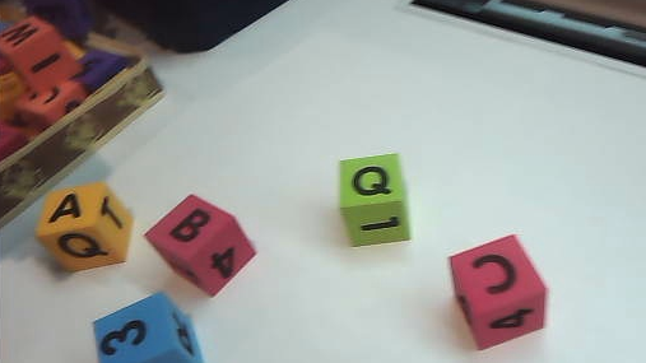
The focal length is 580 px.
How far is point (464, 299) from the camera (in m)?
0.394
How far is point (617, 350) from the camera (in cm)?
39.3
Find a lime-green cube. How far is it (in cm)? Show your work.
Location: (371, 182)
Edge pixels: (367, 156), (378, 242)
Size in pixels = √((378 - 367)² + (242 - 156)²) = 87 px
Actual size ≈ 7.0 cm
Distance from the camera = focal length × actual size / size in pixels = 580 × 7.0 / 87 = 46.7 cm
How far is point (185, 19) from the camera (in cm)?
65.4
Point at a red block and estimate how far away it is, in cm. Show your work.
Location: (501, 291)
Edge pixels: (484, 245), (517, 335)
Size in pixels = √((517 - 484)² + (335 - 245)²) = 96 px
Actual size ≈ 6.6 cm
Distance from the camera = focal length × actual size / size in pixels = 580 × 6.6 / 96 = 39.9 cm
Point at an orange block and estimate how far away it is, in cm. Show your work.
Location: (32, 45)
Edge pixels: (14, 69), (61, 38)
Size in pixels = √((61 - 14)² + (69 - 38)²) = 56 px
Actual size ≈ 5.2 cm
Distance from the camera = focal length × actual size / size in pixels = 580 × 5.2 / 56 = 53.9 cm
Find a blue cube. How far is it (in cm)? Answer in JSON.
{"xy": [150, 357], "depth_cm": 37.9}
